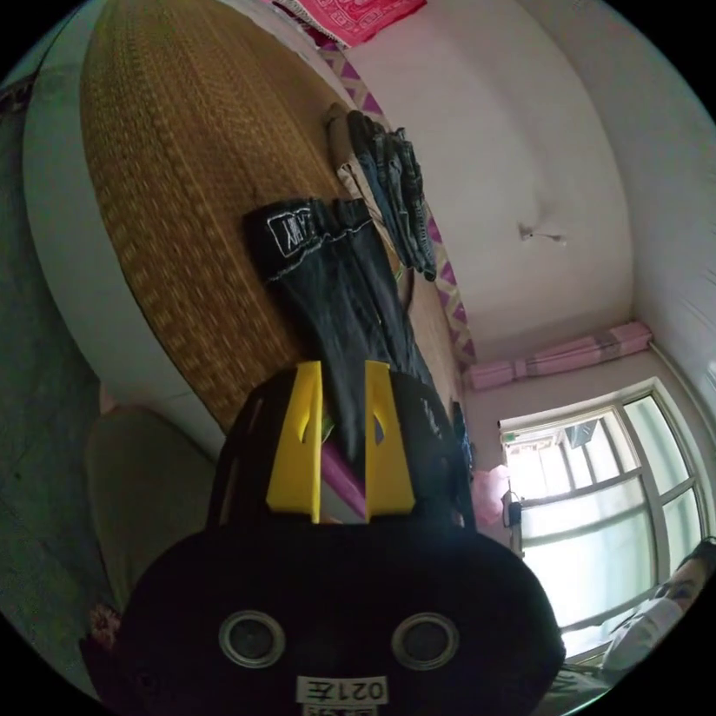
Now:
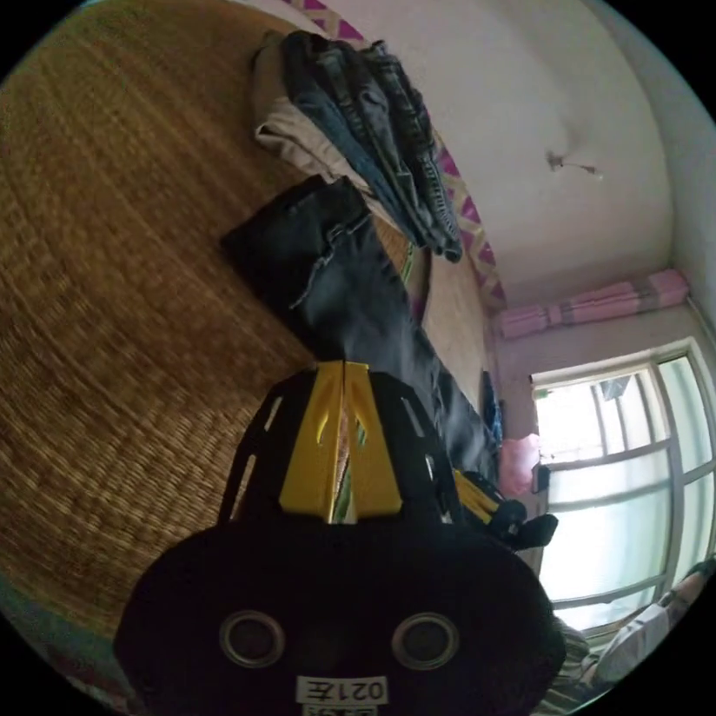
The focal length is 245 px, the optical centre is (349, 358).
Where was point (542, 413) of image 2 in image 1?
[510, 455]
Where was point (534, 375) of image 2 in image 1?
[502, 421]
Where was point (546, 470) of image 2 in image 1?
[517, 506]
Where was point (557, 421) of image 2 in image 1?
[525, 465]
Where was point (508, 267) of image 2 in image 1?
[479, 326]
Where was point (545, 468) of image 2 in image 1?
[516, 504]
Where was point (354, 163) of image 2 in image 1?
[377, 200]
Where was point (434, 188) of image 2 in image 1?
[420, 224]
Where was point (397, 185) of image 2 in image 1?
[398, 219]
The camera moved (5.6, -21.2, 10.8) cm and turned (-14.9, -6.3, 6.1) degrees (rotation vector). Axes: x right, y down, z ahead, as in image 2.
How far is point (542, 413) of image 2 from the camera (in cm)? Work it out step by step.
Match in image 1: (510, 455)
Lens distortion: too large to triangulate
Depth by eye ≈ 153.8 cm
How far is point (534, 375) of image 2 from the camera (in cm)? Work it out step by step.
Match in image 1: (502, 421)
Lens distortion: too large to triangulate
Depth by eye ≈ 162.5 cm
